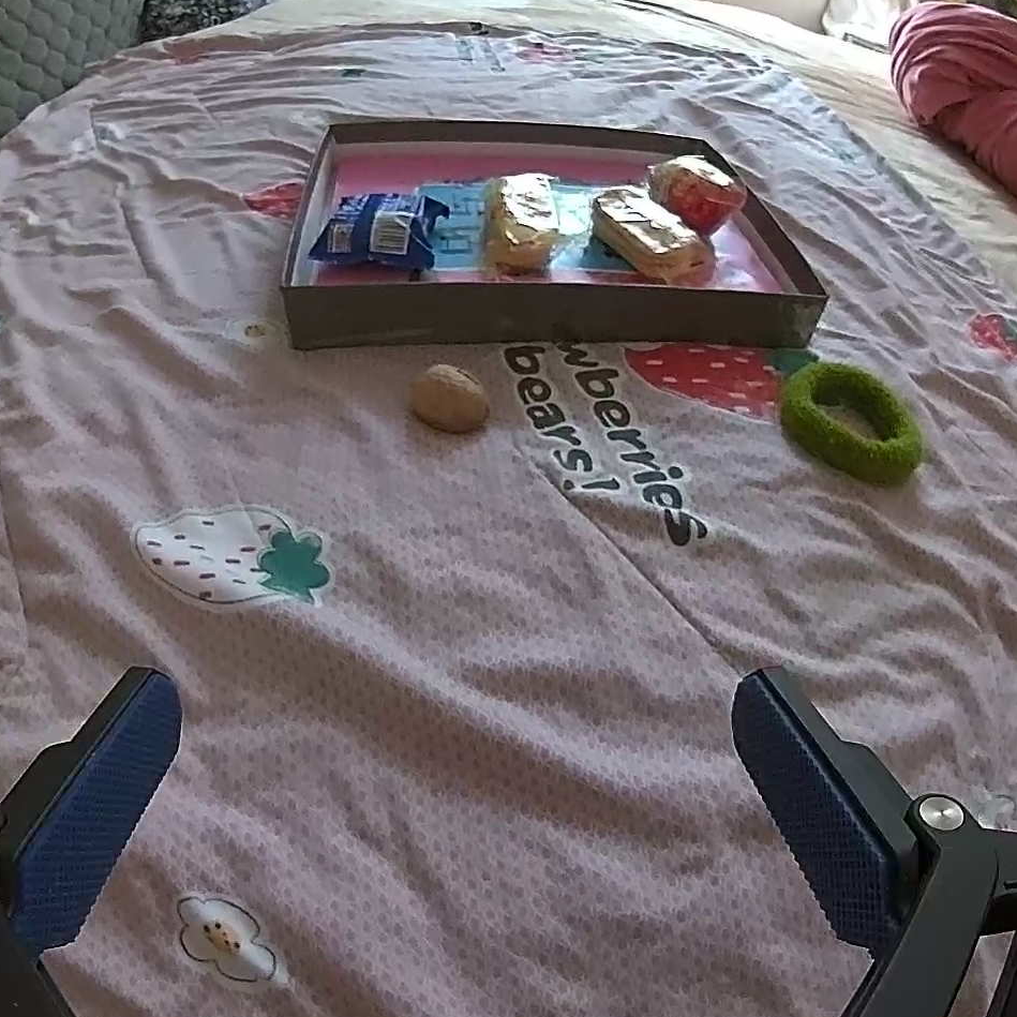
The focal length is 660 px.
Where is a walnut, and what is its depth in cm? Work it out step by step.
Pixel: (451, 395)
Endpoints: (410, 399), (488, 399)
Apparent size = 488 - 410 = 78 px
Actual size ≈ 3.5 cm
Depth = focal length * actual size / apparent size = 660 * 3.5 / 78 = 29.6 cm
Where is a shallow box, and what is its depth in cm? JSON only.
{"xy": [548, 315], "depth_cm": 33.6}
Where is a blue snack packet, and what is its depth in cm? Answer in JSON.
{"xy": [379, 233], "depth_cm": 35.8}
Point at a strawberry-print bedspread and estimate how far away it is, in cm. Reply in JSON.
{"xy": [365, 604], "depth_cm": 23.5}
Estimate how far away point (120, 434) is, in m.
0.286
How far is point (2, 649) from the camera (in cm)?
20.6
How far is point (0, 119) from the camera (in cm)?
61.2
